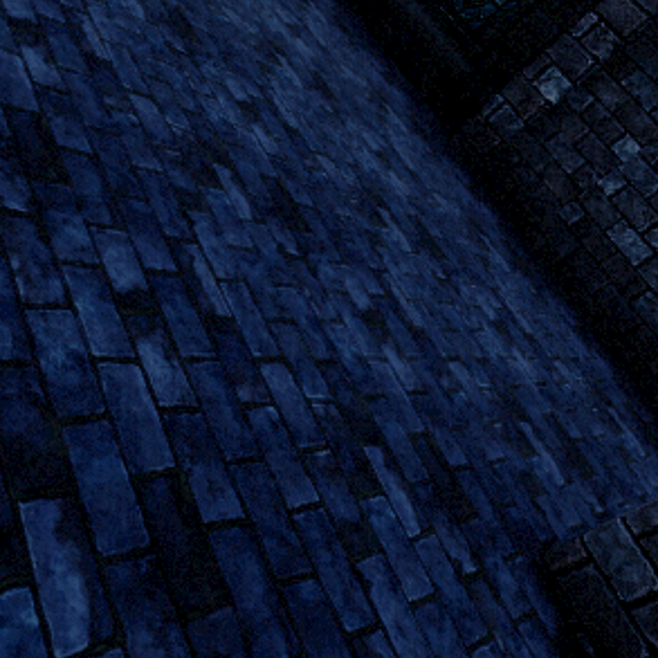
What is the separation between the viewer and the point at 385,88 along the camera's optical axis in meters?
6.73

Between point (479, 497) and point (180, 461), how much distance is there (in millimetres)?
1622

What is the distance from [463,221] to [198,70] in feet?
8.59

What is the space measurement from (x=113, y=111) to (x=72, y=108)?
0.83 ft

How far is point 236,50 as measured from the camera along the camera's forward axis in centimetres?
458

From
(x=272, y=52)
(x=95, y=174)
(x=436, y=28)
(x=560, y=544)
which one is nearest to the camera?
(x=95, y=174)

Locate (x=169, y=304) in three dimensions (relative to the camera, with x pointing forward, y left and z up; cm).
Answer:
(252, 58, 9)

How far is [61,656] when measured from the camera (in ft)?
5.12

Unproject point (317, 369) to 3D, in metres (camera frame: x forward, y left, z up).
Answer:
(2.99, 0.07, -0.15)

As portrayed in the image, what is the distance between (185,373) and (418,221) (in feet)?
9.86

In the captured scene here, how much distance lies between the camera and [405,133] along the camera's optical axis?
622 cm

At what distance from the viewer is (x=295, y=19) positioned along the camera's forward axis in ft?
20.0

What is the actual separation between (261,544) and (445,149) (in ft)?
17.6

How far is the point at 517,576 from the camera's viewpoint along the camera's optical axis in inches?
125

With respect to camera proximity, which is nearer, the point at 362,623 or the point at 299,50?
the point at 362,623

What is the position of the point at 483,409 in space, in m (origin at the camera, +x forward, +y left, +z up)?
(3.92, -0.74, -0.38)

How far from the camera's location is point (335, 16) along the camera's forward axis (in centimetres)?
721

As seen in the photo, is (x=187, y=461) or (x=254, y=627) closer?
(x=254, y=627)

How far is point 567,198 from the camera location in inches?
258

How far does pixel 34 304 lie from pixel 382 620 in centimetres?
145

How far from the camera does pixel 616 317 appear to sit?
20.9 feet

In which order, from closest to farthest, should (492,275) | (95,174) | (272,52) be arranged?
(95,174) < (272,52) < (492,275)

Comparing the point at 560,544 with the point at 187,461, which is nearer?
the point at 187,461
